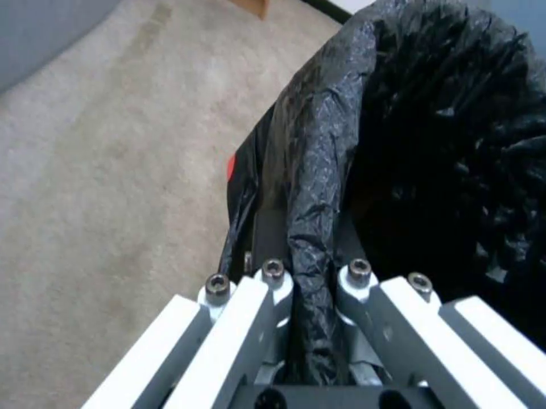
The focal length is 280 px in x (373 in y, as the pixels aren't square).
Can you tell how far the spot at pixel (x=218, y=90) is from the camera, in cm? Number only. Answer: 72.3
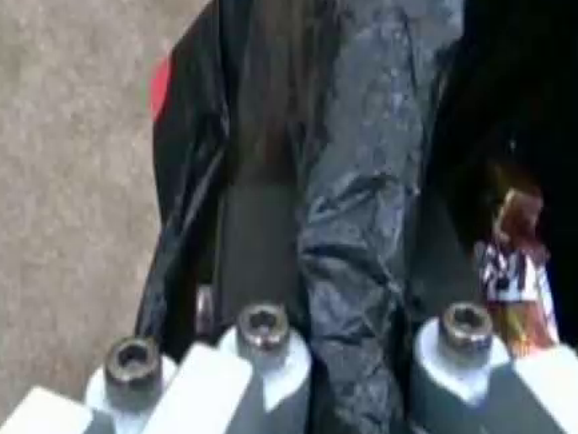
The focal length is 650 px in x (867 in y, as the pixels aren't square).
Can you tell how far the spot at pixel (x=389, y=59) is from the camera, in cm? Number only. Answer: 11.0
